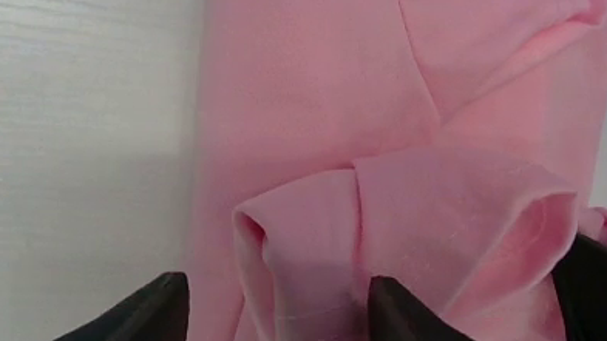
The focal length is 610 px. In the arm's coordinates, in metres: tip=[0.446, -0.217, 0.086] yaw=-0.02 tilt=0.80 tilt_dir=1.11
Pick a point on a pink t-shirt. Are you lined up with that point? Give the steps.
Pink t-shirt: pixel (322, 40)
Going straight down, the gripper lands at: (270, 283)
Gap right in the image ≈ 0.031 m
Gap up in the image ≈ 0.065 m
Image right, in the arm's axes = (cos(yaw), sin(yaw)) = (cos(-0.02), sin(-0.02)) = (1.000, -0.020)
Image up, in the arm's axes = (-sin(yaw), cos(yaw)) = (0.020, 1.000)
Move = gap right × image right + gap up × image up = 0.031 × (1.000, -0.020) + 0.065 × (0.020, 1.000) = (0.032, 0.064) m
Goal = tip + move = (0.446, -0.217) + (0.032, 0.064) = (0.478, -0.153) m
Length of the move = √(0.032² + 0.064²) = 0.072 m
Lined up (within 0.02 m)? 0.072 ≥ 0.02, so no
